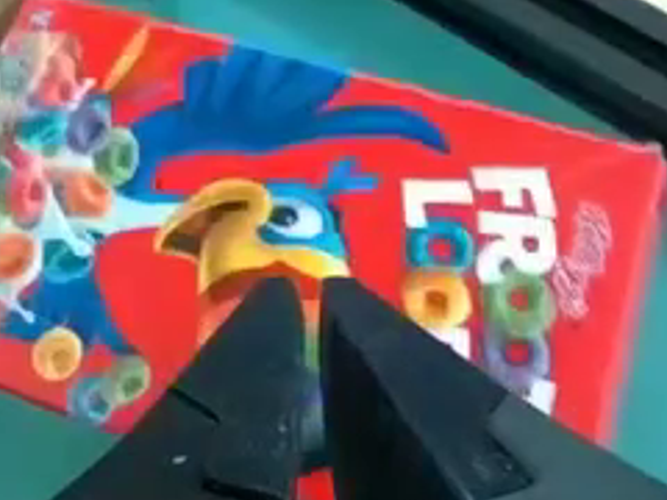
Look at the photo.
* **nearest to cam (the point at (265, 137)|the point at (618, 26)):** point at (265, 137)
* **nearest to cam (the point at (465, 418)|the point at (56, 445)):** point at (465, 418)
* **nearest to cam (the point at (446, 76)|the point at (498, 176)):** point at (498, 176)
